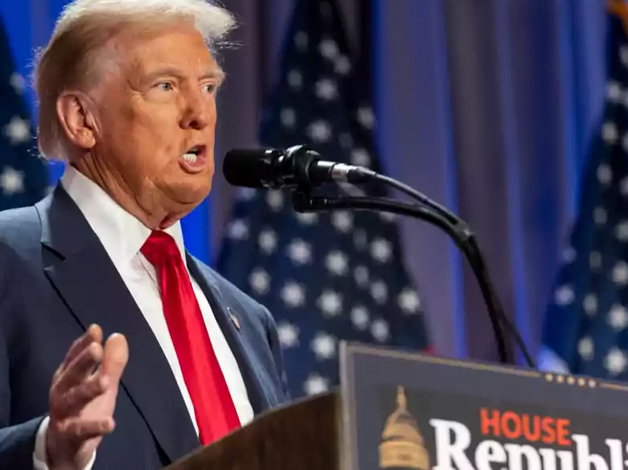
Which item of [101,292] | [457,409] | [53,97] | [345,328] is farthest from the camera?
[345,328]

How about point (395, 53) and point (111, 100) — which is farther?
point (395, 53)

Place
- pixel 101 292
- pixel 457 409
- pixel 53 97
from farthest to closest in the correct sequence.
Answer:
pixel 53 97 → pixel 101 292 → pixel 457 409

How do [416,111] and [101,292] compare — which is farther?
[416,111]

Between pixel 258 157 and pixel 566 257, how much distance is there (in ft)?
15.0

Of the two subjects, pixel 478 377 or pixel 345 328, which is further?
pixel 345 328

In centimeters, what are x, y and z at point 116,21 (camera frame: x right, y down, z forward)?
(-31, -33, 439)

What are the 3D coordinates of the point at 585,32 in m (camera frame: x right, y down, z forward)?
(0.89, -0.67, 9.23)

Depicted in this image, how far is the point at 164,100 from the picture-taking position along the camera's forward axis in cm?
431

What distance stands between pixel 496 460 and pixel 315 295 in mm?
5311

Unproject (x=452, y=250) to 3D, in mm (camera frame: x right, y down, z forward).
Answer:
(414, 47, 8438)

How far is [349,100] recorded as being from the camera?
8332 millimetres

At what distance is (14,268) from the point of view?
3712mm

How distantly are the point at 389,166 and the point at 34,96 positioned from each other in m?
1.56

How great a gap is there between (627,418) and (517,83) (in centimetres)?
638

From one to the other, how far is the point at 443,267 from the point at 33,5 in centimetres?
177

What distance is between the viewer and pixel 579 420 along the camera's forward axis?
2599mm

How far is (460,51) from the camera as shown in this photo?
885 cm

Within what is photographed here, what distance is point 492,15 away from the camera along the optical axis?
353 inches

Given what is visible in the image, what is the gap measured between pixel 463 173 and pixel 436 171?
0.30 m

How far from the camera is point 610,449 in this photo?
2620 mm

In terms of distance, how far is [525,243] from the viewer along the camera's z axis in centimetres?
880

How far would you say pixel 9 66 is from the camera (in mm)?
6936
